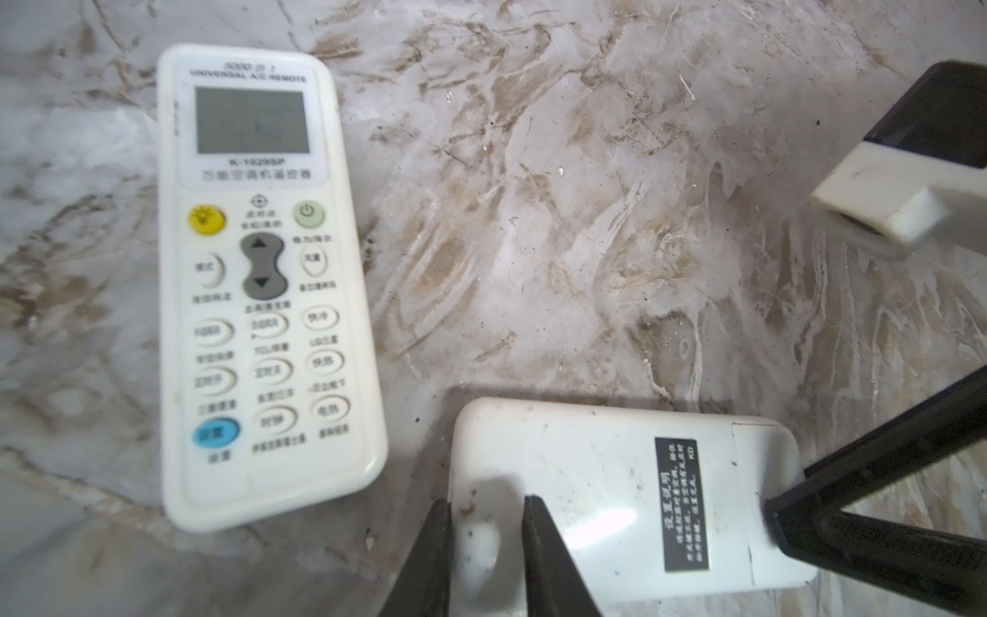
Operator: Is the gripper positioned left of the black label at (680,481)?
(a) No (b) Yes
Robot: b
Operator: Which is it in the photo: is the face-up white plastic remote to the left or to the right of the black label?
(a) left (b) right
Robot: a
Operator: Would advancing the gripper 0.0075 m along its pointing direction carry the fingertips beyond the point level with the black label?
(a) Yes (b) No
Robot: b
